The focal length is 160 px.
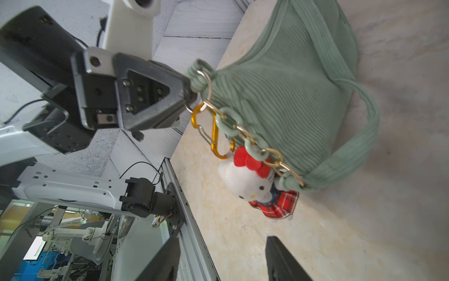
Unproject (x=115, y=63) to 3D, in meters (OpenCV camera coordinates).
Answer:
(-0.097, -0.074, 0.143)

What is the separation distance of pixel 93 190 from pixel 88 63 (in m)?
0.35

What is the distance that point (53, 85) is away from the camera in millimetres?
193

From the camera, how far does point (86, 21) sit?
1.637 feet

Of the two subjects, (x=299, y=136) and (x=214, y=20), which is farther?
(x=214, y=20)

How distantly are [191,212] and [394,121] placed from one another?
432 mm

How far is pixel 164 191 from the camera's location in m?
0.55

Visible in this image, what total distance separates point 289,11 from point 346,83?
0.10 meters

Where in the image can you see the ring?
(206,80)

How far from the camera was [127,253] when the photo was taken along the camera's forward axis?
26.13 inches

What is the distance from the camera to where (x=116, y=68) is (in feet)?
0.47

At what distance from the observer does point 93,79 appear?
0.14 meters

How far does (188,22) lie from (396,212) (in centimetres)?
76.4

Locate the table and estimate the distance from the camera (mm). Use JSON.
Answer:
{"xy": [243, 243], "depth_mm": 264}

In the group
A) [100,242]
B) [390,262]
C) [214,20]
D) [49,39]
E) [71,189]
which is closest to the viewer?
[390,262]

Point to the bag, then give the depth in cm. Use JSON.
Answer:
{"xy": [291, 92], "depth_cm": 14.4}

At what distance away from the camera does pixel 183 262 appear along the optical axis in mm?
364

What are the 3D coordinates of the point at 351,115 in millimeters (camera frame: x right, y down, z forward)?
(172, -43, 208)

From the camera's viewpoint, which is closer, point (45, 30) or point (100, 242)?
point (45, 30)

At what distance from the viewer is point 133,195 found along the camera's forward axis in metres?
0.41
